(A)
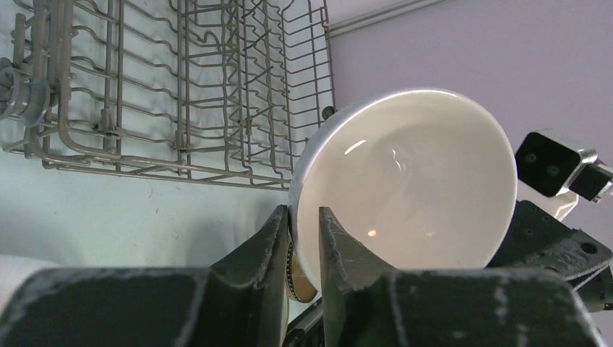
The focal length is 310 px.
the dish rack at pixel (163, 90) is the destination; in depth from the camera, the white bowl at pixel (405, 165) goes farther
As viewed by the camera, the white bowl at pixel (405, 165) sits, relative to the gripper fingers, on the right.
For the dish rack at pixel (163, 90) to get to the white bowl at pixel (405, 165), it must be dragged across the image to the right.
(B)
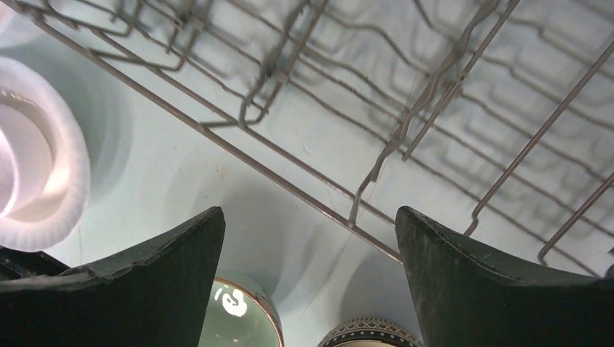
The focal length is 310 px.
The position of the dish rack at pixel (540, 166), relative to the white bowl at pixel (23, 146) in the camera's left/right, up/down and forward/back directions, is 42 centimetres to the right, 2 centimetres down and 3 centimetres back.
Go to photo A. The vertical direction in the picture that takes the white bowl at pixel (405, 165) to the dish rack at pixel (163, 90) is up.
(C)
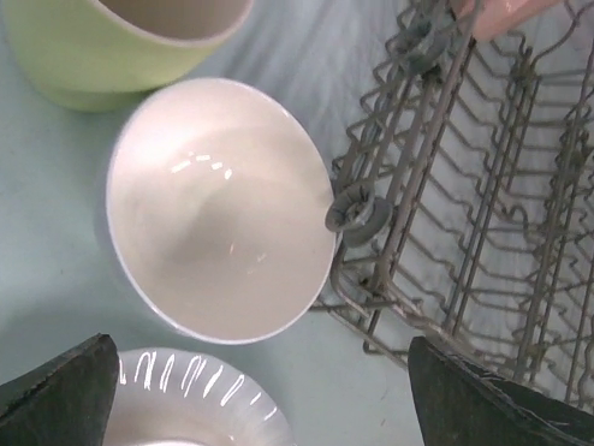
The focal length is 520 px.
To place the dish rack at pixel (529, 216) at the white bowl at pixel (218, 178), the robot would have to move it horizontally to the left in the image.
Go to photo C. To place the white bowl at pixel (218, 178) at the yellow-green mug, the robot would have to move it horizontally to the left in the image.
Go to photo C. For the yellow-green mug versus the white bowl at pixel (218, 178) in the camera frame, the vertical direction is up.
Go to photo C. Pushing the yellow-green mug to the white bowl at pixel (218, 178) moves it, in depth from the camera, farther
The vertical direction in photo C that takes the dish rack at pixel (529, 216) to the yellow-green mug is up.
